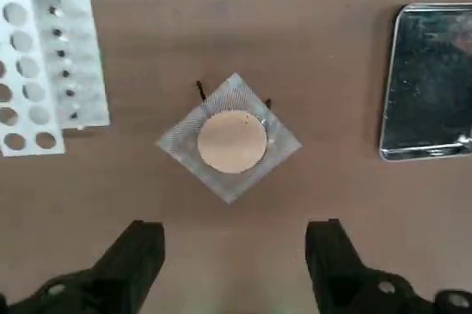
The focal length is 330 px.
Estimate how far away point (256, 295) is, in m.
0.670
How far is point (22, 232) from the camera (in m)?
0.537
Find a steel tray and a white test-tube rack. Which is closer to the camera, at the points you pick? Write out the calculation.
Steel tray: pixel (445, 80), depth ≈ 56.1 cm
White test-tube rack: pixel (34, 51), depth ≈ 35.8 cm
Depths: 35.8 < 56.1
Closer: white test-tube rack
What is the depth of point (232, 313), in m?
0.678
